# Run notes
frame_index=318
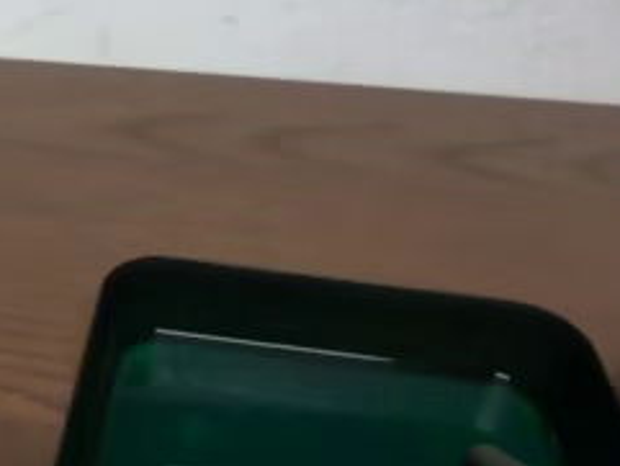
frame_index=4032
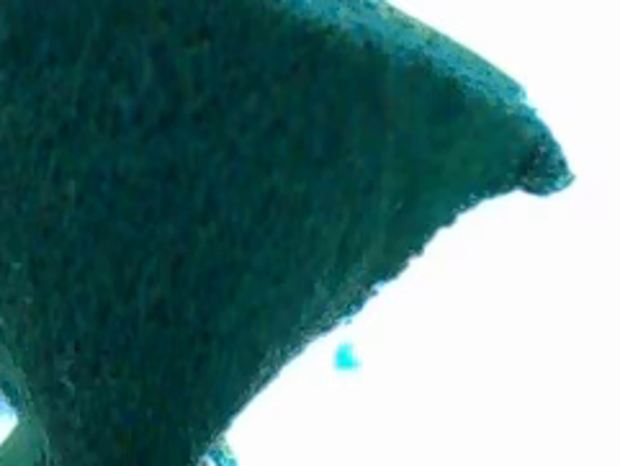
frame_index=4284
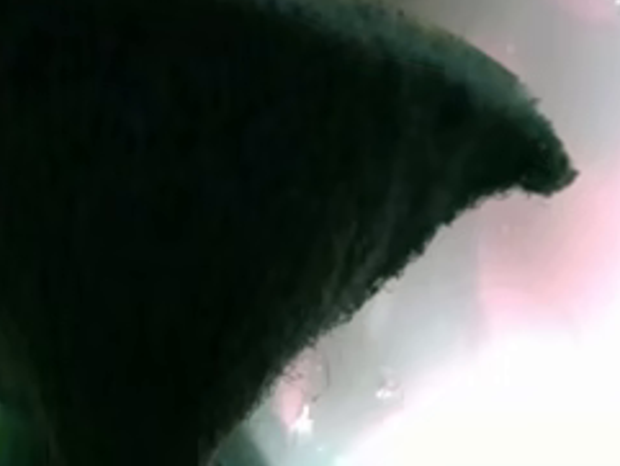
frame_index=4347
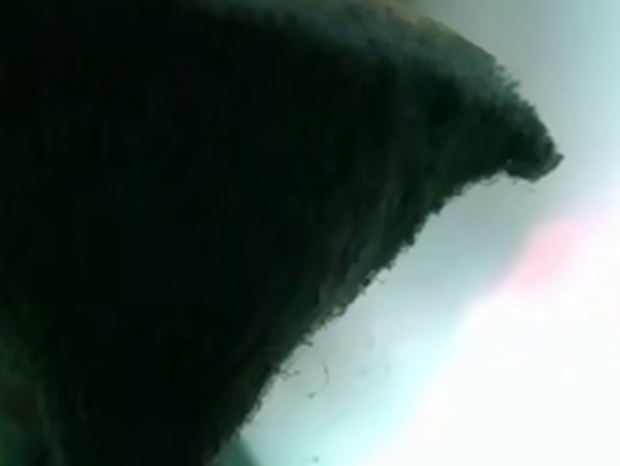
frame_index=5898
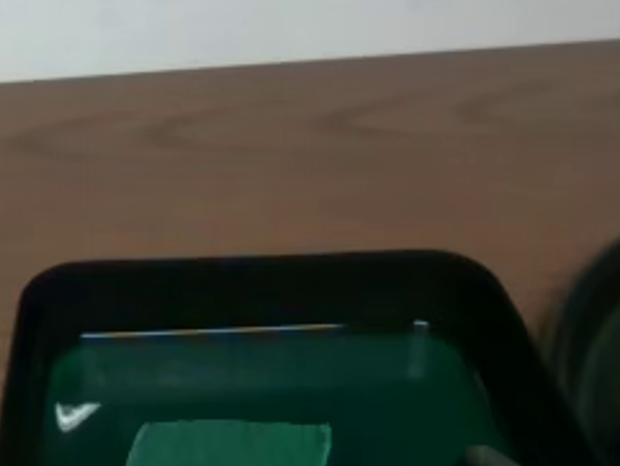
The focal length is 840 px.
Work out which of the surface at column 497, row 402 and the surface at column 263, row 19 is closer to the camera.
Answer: the surface at column 497, row 402
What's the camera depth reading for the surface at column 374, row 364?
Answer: 0.357 metres
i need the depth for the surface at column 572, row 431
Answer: 0.302 metres
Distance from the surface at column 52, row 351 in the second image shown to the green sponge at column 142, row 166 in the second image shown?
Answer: 0.019 metres
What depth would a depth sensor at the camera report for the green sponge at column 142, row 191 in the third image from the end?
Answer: 0.076 metres
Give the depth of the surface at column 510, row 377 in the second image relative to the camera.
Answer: 0.271 metres
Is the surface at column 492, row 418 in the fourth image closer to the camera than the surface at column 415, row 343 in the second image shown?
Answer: yes
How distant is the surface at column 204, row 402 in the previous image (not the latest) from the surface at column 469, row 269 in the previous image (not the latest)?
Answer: 0.047 metres
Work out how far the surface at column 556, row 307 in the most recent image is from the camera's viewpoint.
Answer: 0.408 metres
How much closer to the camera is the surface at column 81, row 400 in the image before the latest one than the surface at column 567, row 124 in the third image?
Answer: 0.040 metres
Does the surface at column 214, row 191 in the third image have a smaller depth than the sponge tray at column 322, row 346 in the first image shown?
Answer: yes
